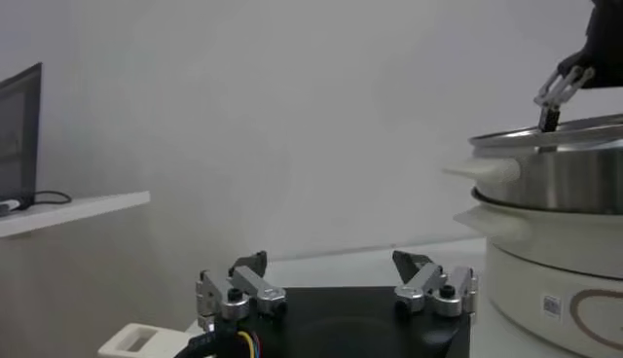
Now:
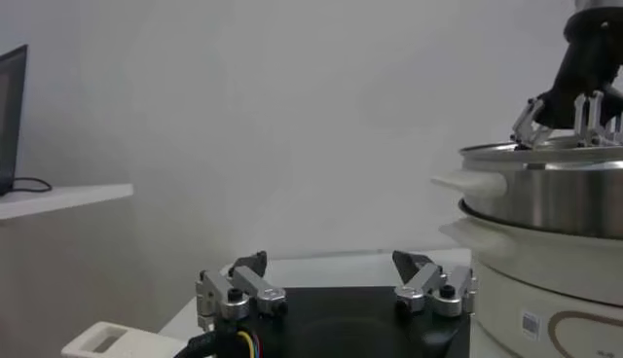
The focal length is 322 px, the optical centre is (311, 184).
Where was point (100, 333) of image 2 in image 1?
[133, 333]
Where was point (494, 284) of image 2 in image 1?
[512, 269]
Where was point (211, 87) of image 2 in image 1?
[218, 93]
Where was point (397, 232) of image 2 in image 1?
[409, 226]
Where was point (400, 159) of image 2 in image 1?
[408, 153]
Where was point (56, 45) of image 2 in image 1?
[66, 61]
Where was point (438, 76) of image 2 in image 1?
[442, 68]
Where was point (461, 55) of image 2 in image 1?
[464, 47]
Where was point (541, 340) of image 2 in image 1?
[564, 321]
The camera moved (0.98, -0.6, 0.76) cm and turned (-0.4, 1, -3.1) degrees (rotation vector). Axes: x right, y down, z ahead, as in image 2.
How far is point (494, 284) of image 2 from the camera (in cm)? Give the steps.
Match in image 1: (512, 269)
Lens distortion: small
Corrected for the turn = (512, 269) rotated by (0.4, -1, 3.1) degrees = (499, 276)
Disparity in y = 276 - 284 = -8 px, too small to triangulate
Depth by eye ≈ 33.4 cm
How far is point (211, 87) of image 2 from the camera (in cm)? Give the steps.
Match in image 1: (218, 93)
Lens distortion: small
Corrected for the turn = (218, 93) rotated by (0.4, -1, 3.1) degrees = (217, 85)
Disparity in x = 217 - 211 = 6 px, too small to triangulate
Depth by eye ≈ 67.0 cm
